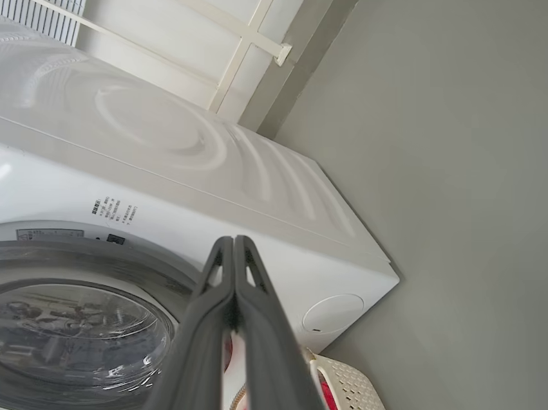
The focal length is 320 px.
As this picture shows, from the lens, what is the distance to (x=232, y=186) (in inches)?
18.79

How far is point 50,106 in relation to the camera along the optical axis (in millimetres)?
373

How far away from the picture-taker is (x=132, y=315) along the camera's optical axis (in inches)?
19.99

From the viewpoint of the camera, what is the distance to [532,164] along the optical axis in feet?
1.507

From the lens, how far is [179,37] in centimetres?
106.4

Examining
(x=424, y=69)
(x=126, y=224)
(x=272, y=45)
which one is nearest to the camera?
(x=126, y=224)

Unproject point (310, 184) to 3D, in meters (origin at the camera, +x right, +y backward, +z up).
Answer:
(0.074, -0.675, 0.044)

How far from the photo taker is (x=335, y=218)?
1.952ft

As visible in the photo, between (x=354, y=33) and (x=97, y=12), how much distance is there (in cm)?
83.7

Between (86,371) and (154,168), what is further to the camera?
(86,371)

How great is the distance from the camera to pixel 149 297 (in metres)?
0.394

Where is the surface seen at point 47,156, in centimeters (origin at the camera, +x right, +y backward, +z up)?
(-24.4, -30.5, 5.2)

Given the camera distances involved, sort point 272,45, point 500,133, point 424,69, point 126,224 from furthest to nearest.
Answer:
point 272,45, point 424,69, point 500,133, point 126,224

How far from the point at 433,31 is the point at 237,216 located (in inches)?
23.11

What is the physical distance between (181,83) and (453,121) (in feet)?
3.054

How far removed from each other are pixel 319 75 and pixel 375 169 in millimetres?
476

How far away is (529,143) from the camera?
1.549 ft

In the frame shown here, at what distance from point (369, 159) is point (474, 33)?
0.288 meters

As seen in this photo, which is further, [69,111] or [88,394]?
[88,394]

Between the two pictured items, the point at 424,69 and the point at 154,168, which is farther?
the point at 424,69

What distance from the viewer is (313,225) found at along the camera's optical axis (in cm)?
52.8

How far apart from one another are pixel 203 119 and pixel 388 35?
1.670 feet

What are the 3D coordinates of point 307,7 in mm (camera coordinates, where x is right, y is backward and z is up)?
(118, -1100, 693)
